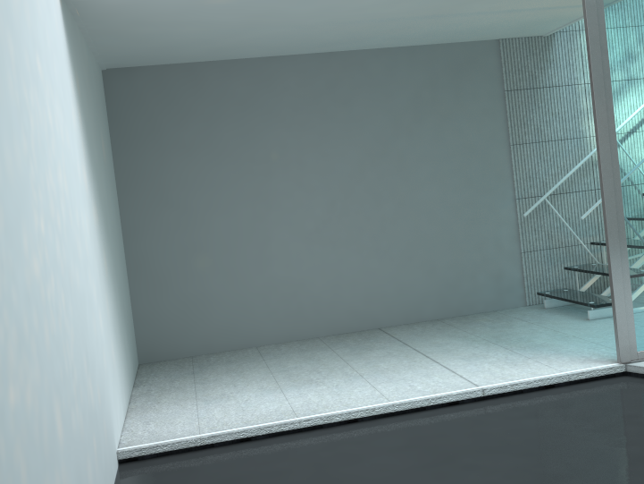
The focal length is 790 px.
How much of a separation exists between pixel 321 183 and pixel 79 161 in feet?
8.06

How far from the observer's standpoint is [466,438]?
325 cm

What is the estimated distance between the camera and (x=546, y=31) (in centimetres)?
572

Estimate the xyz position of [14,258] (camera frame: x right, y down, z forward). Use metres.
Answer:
(-0.71, 0.04, 1.86)

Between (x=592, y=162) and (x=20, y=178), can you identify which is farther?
(x=592, y=162)

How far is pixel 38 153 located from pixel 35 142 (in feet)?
0.16

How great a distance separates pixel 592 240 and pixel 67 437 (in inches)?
185

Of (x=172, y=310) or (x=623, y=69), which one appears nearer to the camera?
(x=623, y=69)

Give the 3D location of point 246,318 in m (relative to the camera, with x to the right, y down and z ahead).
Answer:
(-0.52, 0.53, 5.56)

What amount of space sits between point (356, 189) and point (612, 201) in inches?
85.2

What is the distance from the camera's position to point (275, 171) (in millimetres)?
5555

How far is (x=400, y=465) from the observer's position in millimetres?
3040

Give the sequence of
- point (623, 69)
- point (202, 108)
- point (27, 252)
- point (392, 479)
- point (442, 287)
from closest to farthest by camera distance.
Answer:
point (27, 252) → point (392, 479) → point (623, 69) → point (202, 108) → point (442, 287)

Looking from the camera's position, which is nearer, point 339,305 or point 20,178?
point 20,178

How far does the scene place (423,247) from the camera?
5772 millimetres

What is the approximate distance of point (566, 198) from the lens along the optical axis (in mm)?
5950

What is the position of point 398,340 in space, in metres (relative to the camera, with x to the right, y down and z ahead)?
(0.50, 0.64, 5.19)

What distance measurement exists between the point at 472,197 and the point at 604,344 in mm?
1774

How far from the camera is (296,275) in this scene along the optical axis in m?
5.61

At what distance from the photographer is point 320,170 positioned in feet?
18.4

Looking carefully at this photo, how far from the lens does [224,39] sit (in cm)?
480

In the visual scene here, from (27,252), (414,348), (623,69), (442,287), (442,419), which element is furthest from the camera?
(442,287)

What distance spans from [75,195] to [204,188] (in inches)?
93.0
